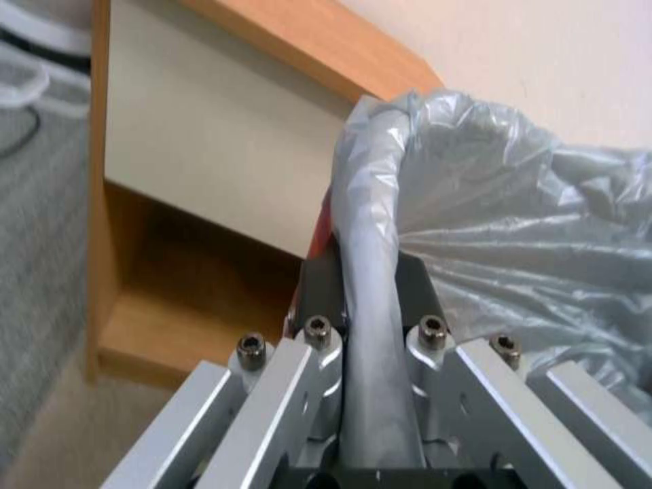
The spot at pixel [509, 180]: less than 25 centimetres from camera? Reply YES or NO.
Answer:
YES
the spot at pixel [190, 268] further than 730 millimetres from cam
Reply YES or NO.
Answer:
NO
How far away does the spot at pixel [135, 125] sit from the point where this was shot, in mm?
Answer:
Close to 298 millimetres.
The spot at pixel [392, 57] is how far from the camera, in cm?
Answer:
The depth is 44.7 centimetres.
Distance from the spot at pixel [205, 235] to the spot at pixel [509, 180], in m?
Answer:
~0.587 metres
